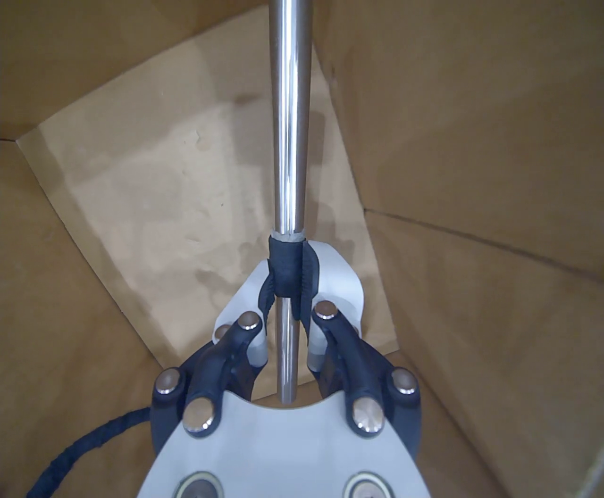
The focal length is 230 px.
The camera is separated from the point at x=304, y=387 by 219 mm.
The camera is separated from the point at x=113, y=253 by 173 mm.
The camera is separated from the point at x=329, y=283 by 99 mm.
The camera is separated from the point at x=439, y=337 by 128 mm.
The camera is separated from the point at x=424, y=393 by 177 mm.
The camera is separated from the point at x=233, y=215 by 172 mm.
